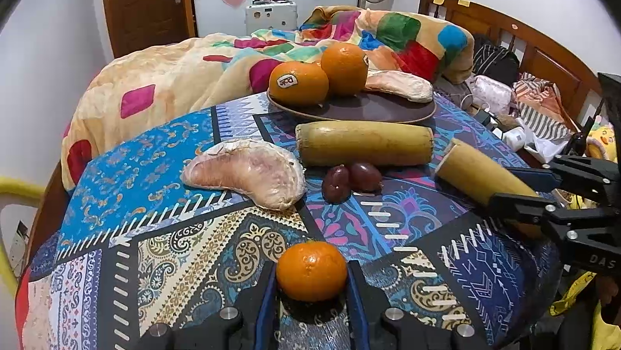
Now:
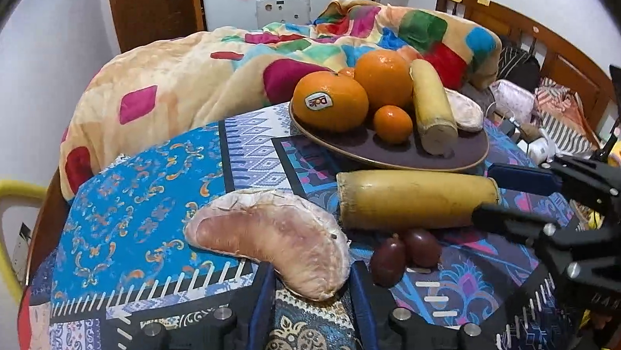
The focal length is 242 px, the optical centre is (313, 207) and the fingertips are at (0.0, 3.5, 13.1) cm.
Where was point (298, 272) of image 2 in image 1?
[264, 190]
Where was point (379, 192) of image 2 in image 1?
[327, 131]
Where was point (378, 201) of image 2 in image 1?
[326, 138]
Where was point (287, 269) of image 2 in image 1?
[256, 189]
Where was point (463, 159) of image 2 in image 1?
[406, 117]
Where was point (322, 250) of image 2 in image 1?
[283, 172]
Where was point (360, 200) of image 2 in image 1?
[311, 138]
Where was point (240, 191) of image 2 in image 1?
[226, 142]
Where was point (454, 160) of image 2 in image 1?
[396, 117]
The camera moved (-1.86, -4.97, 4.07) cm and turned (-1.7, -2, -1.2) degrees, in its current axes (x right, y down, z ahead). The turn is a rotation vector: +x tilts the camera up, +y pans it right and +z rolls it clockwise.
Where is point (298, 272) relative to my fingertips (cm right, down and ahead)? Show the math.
Match in image 1: (264, 190)
Lens distortion: small
Without the rotation = (264, 190) rotated by (1.7, 2, 1.2) degrees = (273, 182)
Shift in y = 182 - 272 = -90 px
Pixels from centre = 182 - 207 = -25 px
Depth = (focal length * move down - pixels from centre * move ahead) / shift = (242 * (-4.97) - (-25) * 4.07) / (-90) = (-1202.74 - (-101.75)) / (-90) = -1100.99 / (-90) = 12.2 cm
Right of the camera = (x - centre x) * depth / focal length = (298 - 313) * 12.2 / 242 = -0.8 cm
Down from the camera = (y - centre y) * depth / focal length = (272 - 207) * 12.2 / 242 = 3.3 cm
From the fingertips = (right, down, depth) - fingertips = (-0.8, 3.3, 12.2) - (0.0, 3.5, 13.1) = (-0.8, -0.2, -0.9) cm
Between the fingers? yes
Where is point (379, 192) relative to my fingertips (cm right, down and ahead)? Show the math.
Match in image 1: (327, 131)
Lens distortion: small
Without the rotation = (327, 131) rotated by (1.7, 2, 1.2) degrees = (337, 123)
Shift in y = 123 - 192 = -69 px
Pixels from centre = 123 - 207 = -84 px
Depth = (focal length * move down - pixels from centre * move ahead) / shift = (242 * (-4.97) - (-84) * 4.07) / (-69) = (-1202.74 - (-341.88)) / (-69) = -860.86 / (-69) = 12.5 cm
Right of the camera = (x - centre x) * depth / focal length = (379 - 313) * 12.5 / 242 = 3.4 cm
Down from the camera = (y - centre y) * depth / focal length = (192 - 207) * 12.5 / 242 = -0.8 cm
From the fingertips = (right, down, depth) - fingertips = (3.4, -0.8, 12.5) - (0.0, 3.5, 13.1) = (3.4, -4.3, -0.6) cm
Between the fingers? no
